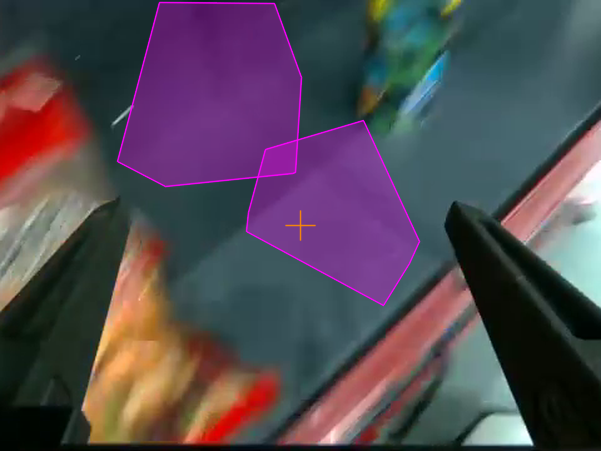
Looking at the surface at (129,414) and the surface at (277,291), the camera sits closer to the surface at (129,414).
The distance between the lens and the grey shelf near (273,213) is 35 centimeters.
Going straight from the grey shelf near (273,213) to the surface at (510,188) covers 19 centimeters.
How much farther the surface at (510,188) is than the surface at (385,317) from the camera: 5 centimeters.
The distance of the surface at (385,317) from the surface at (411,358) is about 3 centimeters.
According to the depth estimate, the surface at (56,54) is 30 centimeters from the camera.
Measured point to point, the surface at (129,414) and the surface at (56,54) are 26 centimeters apart.
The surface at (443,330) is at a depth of 31 centimeters.
